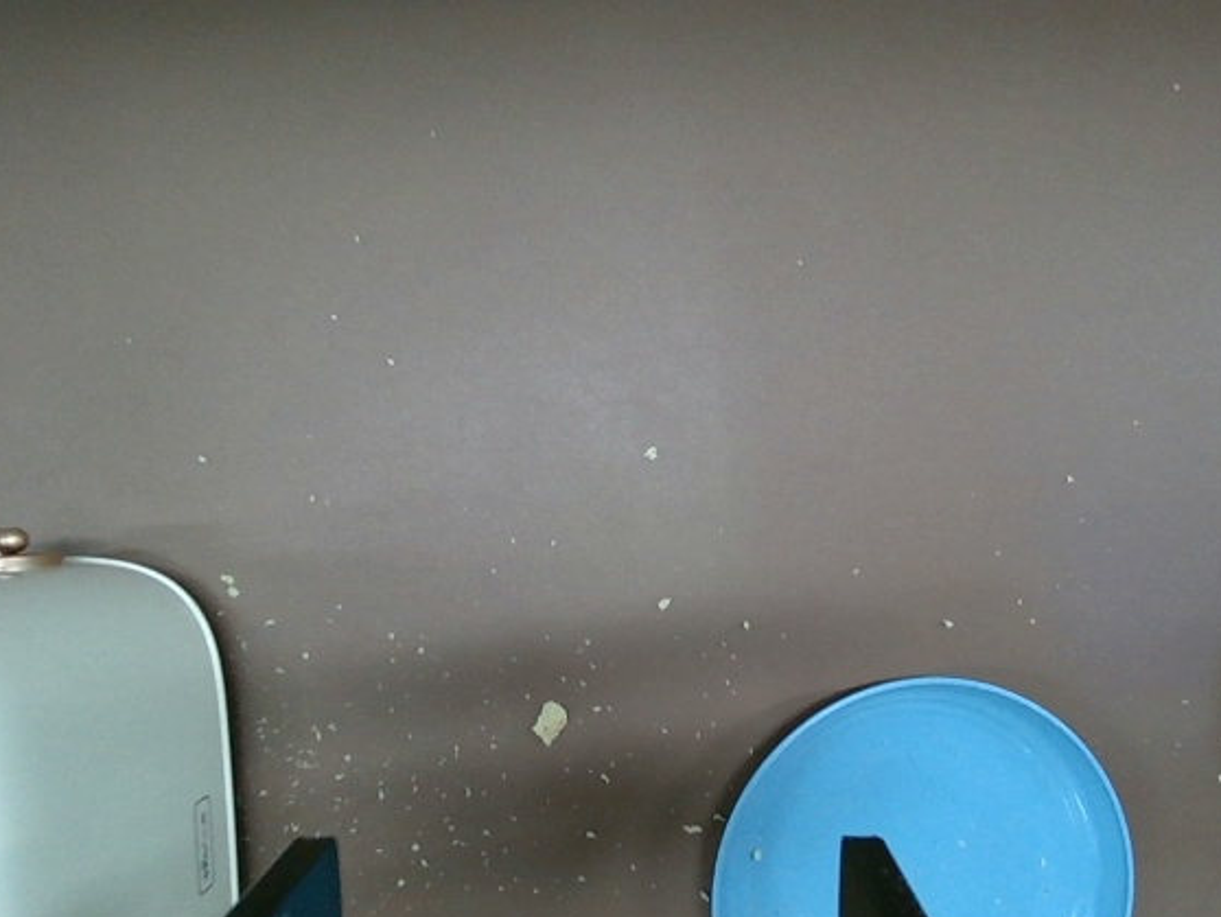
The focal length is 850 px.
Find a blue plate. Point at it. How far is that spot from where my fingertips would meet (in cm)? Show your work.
Where the fingertips would meet: pixel (593, 855), depth ≈ 16.4 cm
Blue plate: pixel (992, 804), depth ≈ 40.3 cm
Forward = object depth - fingertip depth = 40.3 - 16.4 = 23.9 cm
Right of the fingertips ≈ 17.6 cm
Down from the fingertips ≈ 6.7 cm
Straight-line distance = √(forward² + right² + down²) = √(23.9² + 17.6² + 6.7²) = 30.4 cm
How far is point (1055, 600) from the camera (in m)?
0.409
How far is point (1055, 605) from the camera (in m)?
0.409
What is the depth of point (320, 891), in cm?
14.2
